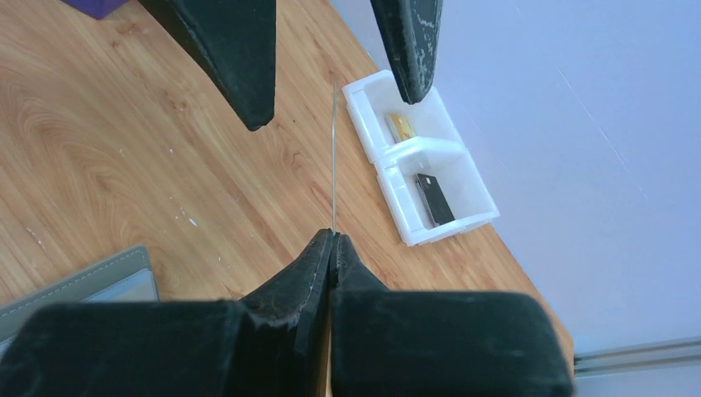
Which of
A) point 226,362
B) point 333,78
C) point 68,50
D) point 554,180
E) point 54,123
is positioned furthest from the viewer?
point 554,180

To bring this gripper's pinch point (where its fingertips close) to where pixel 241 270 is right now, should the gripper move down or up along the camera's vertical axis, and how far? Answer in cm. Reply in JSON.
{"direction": "down", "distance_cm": 4.6}

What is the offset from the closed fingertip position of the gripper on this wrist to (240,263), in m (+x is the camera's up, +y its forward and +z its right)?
(-0.041, 0.163, -0.088)

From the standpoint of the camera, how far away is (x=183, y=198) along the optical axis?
30.4cm

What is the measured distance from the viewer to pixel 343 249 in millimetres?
118

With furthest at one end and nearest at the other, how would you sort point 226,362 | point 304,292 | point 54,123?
point 54,123, point 304,292, point 226,362

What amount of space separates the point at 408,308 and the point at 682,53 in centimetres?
64.2

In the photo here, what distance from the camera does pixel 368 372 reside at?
30mm

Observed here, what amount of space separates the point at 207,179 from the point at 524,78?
0.51 metres

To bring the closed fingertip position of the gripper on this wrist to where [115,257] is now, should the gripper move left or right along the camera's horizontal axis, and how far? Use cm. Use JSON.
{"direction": "left", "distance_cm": 12.9}

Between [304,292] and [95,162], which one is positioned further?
[95,162]

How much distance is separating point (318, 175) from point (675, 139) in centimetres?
51.0

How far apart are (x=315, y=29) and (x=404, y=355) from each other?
0.63 metres

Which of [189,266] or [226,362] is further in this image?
[189,266]

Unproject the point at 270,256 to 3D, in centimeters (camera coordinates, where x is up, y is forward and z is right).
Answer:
(-5.7, 33.5, -7.2)

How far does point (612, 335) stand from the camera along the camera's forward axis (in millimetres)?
659

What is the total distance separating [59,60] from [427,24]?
1.064 ft

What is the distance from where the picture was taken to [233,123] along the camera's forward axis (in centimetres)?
37.9

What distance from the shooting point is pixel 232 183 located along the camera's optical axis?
345 millimetres

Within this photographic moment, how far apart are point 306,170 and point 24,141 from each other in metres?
0.25

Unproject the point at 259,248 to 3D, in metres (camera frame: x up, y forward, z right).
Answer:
(-0.049, 0.332, -0.081)

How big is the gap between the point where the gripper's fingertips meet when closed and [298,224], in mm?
232

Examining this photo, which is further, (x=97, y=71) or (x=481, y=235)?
(x=481, y=235)

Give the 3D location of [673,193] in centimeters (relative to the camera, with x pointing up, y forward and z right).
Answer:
(0.5, 52.6, 48.9)

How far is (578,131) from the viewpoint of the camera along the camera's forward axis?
55.5 cm

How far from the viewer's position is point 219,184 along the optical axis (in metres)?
0.33

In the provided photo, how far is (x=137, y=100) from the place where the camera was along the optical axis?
31.7 centimetres
